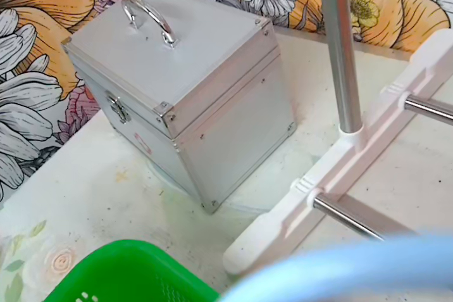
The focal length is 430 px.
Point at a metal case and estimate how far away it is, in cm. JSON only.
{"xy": [194, 98], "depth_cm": 42.4}
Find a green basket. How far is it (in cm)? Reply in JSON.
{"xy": [126, 280], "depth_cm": 41.5}
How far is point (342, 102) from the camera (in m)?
0.43
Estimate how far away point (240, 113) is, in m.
0.47
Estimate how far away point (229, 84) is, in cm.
44.7
